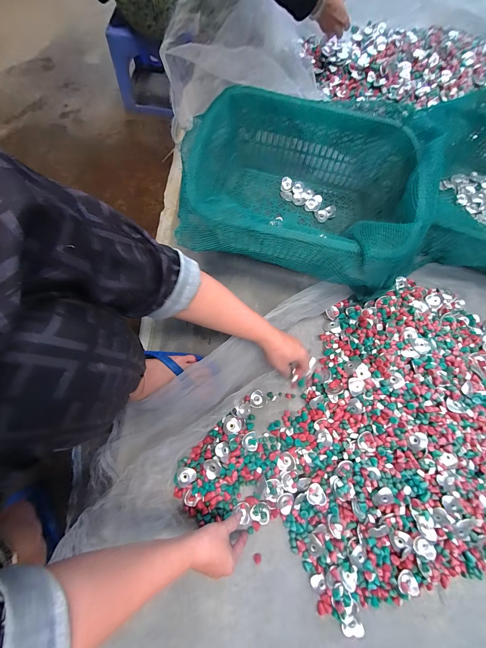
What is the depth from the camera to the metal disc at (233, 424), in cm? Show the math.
Opposite edges: (228, 415), (228, 435)
Real size across the view ≈ 4.0 cm
Apparent size = 435 − 415 = 20 px
Focal length ≈ 250 px
Distance = focal length × real size ÷ apparent size = 250 × 4.0 ÷ 20 = 50.0 cm
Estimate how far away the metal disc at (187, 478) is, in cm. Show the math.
Opposite edges: (185, 466), (185, 487)
Real size across the view ≈ 4.0 cm
Apparent size = 487 − 466 = 21 px
Distance = focal length × real size ÷ apparent size = 250 × 4.0 ÷ 21 = 47.6 cm
